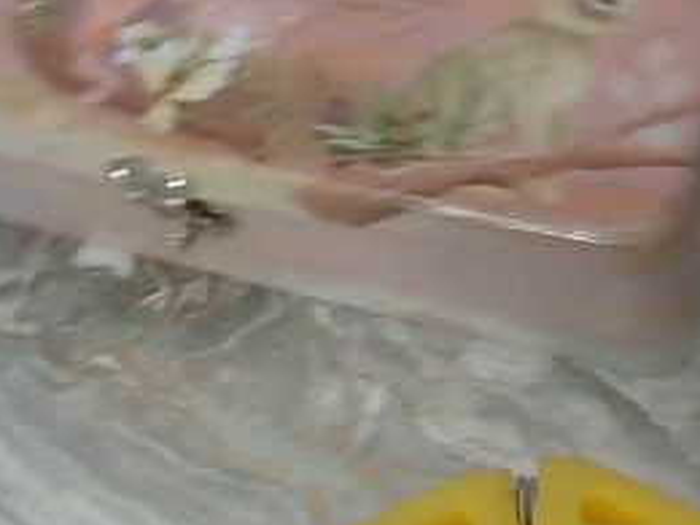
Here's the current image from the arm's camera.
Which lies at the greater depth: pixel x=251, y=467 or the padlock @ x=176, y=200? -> Pixel x=251, y=467.
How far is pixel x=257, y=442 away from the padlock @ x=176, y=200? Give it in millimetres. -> 81 mm.
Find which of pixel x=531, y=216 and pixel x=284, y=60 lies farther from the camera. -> Pixel x=284, y=60.
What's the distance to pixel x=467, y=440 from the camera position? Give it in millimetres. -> 282 mm.
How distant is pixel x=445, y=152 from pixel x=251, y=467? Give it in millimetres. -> 120 mm.
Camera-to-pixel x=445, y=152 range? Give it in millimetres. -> 219 mm.
